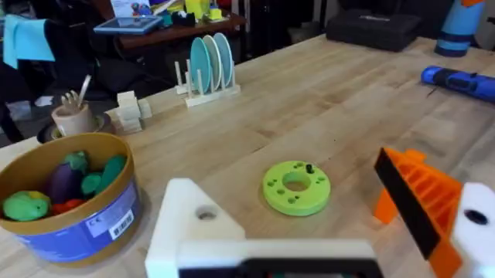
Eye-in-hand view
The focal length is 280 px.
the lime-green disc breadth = 0.087m.
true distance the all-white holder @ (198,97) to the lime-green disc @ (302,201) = 0.342m.
